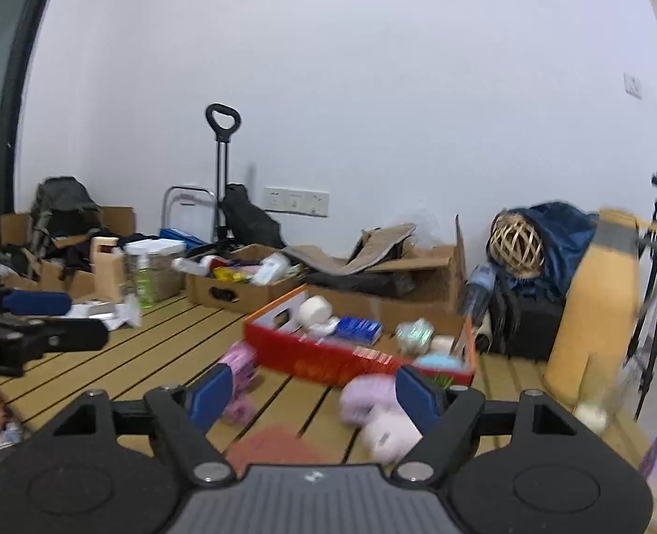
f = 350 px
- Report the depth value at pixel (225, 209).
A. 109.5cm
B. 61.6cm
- A.
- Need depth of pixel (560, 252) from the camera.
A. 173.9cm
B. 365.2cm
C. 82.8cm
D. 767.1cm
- C.
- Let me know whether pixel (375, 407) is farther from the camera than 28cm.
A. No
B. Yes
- B.
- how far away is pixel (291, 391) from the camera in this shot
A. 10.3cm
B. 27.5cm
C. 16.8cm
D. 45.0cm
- D.
